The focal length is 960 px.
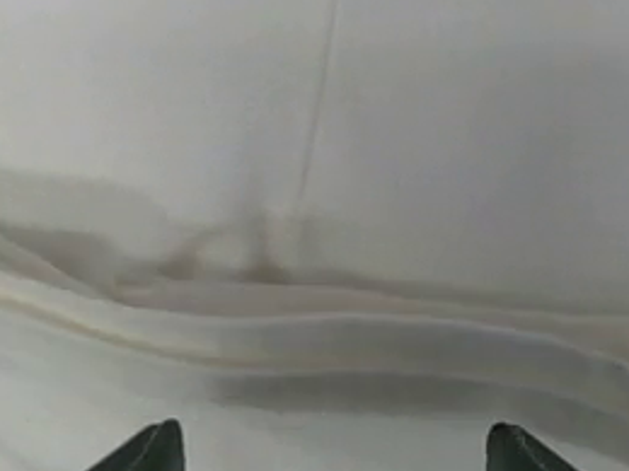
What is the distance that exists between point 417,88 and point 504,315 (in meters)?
0.043

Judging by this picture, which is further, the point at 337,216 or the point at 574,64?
the point at 337,216

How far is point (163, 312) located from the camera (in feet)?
0.591

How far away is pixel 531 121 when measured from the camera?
6.32 inches

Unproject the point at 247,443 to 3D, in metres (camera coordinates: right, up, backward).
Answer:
(-0.014, -0.043, -0.196)

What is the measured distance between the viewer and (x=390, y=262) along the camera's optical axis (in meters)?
0.177

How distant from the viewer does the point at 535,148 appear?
16.2 cm

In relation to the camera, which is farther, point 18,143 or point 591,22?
point 18,143

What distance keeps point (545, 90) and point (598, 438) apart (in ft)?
0.214

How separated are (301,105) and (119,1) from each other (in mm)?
37

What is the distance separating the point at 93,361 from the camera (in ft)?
0.642

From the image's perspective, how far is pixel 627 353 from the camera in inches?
6.49

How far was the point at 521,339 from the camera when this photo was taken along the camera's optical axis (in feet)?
0.549

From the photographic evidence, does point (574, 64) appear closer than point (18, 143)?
Yes

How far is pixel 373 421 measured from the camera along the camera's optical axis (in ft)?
0.612

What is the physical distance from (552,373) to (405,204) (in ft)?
0.133

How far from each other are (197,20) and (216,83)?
0.44 inches

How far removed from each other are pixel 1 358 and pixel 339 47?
0.325 feet

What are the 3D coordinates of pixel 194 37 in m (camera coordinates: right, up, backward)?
(-0.021, 0.035, -0.173)

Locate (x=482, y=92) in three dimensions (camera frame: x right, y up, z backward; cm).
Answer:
(2.8, 2.4, -16.1)

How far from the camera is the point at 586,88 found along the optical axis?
0.513 ft
